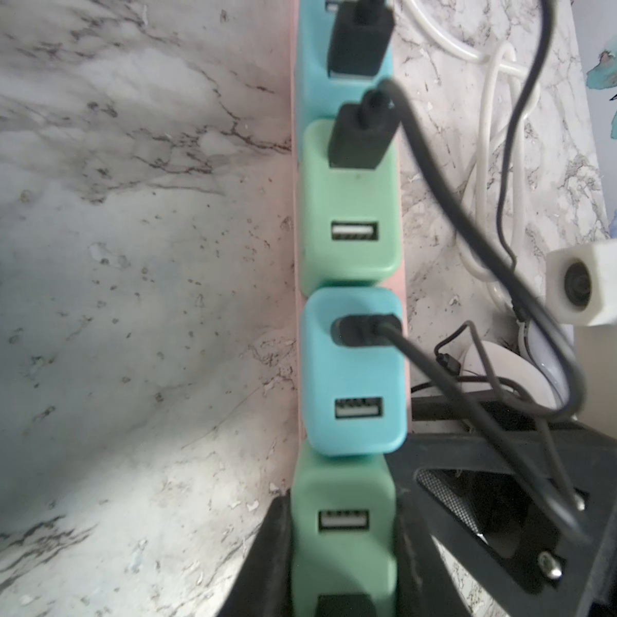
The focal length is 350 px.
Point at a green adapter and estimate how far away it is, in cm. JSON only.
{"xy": [344, 562], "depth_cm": 6.9}
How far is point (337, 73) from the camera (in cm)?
8.8
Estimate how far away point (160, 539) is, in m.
0.121
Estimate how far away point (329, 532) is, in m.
0.073
